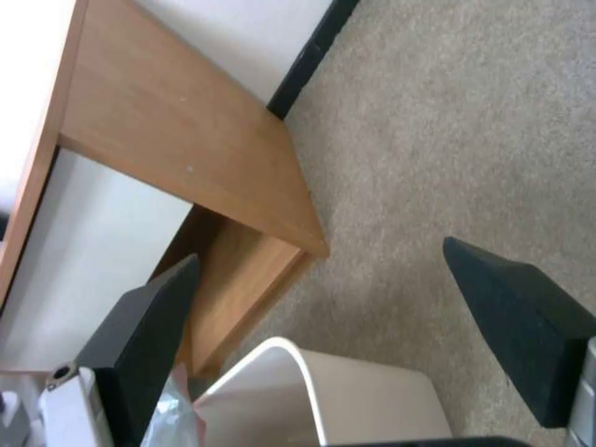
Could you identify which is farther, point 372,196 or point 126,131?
point 372,196

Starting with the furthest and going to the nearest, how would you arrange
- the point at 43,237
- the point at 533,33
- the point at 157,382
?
the point at 533,33 > the point at 43,237 > the point at 157,382

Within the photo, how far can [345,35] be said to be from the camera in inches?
26.01

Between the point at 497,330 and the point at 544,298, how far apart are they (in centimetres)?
1.6

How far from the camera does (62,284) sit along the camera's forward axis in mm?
398

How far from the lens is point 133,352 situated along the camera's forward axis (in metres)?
0.08

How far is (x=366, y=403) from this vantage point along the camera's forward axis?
0.25 m

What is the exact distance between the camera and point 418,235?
18.18 inches

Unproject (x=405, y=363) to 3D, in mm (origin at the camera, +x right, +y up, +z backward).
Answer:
(153, -151, -432)

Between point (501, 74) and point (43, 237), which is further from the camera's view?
point (501, 74)

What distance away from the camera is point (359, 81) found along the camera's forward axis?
0.61 m

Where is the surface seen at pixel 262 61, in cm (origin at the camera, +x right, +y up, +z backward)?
(-8.1, 27.1, -67.5)

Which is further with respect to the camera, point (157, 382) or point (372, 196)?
point (372, 196)

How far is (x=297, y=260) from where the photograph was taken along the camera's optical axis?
0.56 m

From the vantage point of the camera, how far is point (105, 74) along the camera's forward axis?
0.38m

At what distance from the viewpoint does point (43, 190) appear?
314 millimetres

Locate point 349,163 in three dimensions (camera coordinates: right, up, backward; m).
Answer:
(0.098, 0.086, -0.589)

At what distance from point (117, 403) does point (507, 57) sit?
1.770 feet

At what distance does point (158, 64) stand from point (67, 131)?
8.90 inches

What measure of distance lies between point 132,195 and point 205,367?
1.391 feet

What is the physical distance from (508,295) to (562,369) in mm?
18

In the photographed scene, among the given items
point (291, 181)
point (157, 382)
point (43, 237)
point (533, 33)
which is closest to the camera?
point (157, 382)

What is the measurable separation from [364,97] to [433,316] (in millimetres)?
339
